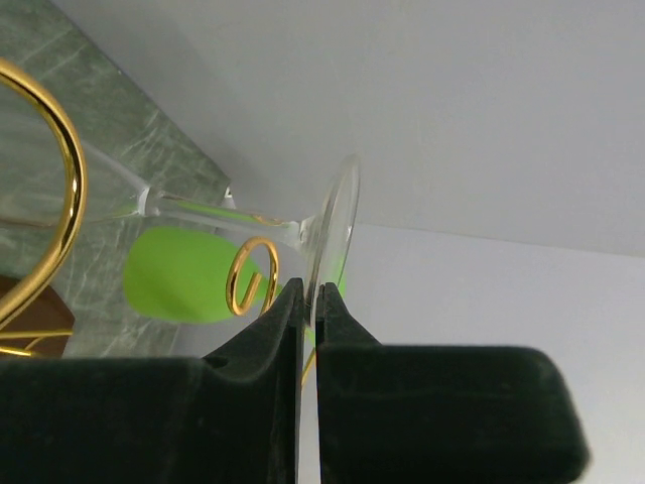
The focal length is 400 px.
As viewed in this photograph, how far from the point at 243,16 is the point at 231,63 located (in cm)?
5.9

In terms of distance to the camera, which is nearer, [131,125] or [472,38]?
[472,38]

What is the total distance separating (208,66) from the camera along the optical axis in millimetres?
365

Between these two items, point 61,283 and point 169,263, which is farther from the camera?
point 61,283

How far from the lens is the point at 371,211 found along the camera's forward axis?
0.530 meters

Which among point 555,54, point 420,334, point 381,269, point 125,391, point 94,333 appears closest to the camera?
point 125,391

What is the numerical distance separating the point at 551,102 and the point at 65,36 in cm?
40.9

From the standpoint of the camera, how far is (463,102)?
320 mm

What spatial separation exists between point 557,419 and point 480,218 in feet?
1.548

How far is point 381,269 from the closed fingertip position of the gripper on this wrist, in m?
0.390

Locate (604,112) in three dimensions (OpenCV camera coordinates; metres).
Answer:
(0.201, -0.093, 0.288)

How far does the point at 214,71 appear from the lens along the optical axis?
37.0 centimetres

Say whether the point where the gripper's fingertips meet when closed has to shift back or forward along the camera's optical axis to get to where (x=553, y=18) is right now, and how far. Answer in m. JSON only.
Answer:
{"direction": "forward", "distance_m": 0.085}

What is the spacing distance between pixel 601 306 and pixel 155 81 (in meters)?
0.542

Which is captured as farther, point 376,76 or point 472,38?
point 376,76

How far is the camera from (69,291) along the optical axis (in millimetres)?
378

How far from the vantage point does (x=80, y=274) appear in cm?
38.8

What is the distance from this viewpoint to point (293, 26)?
0.297 meters

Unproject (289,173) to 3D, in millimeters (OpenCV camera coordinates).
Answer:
(-52, -84, 514)

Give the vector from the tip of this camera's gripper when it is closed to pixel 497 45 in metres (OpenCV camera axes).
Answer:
(0.115, -0.146, 0.114)

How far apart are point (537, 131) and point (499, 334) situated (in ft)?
0.797

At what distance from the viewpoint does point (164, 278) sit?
30.4 cm

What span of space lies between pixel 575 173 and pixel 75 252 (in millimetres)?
477

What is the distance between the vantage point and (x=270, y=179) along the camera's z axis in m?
0.543

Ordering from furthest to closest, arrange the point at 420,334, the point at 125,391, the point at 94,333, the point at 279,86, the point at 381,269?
the point at 381,269
the point at 420,334
the point at 94,333
the point at 279,86
the point at 125,391

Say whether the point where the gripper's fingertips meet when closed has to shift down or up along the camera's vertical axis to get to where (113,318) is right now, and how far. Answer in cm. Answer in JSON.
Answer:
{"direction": "down", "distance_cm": 7.0}

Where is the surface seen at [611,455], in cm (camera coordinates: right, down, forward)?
(28.0, 21.5, 39.1)
